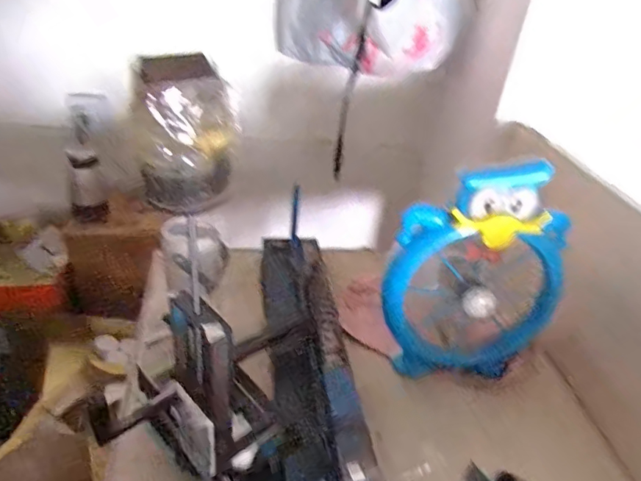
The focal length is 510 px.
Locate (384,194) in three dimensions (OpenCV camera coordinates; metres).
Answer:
(0.186, -0.136, 1.526)

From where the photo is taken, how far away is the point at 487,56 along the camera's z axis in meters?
1.225

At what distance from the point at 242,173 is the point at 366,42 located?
26.88 inches

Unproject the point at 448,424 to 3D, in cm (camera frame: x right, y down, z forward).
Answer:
(17.6, 25.5, 72.0)

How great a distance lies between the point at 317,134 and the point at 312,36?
252mm

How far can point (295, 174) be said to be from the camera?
1.409 meters

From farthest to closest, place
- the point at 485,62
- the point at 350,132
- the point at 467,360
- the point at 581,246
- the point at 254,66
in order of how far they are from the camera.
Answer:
1. the point at 350,132
2. the point at 485,62
3. the point at 254,66
4. the point at 581,246
5. the point at 467,360

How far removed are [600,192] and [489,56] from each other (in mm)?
565

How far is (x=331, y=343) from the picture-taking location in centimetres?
54.3

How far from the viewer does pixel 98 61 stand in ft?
3.197

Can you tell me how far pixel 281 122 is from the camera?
1301 mm

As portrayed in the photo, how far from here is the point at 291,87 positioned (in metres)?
1.202

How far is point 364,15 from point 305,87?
1.512 ft

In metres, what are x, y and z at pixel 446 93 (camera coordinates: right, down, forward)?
(0.312, -0.366, 1.298)

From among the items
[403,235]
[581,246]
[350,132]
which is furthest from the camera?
[350,132]

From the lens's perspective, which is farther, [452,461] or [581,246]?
[581,246]

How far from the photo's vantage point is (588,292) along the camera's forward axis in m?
0.815

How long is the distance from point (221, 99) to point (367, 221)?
3.886 ft

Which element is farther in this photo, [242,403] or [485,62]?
[485,62]

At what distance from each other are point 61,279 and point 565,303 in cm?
102.2

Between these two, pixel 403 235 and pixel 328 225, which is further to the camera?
pixel 328 225

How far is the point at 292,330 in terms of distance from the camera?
0.641m

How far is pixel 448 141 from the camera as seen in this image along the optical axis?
1.390 metres
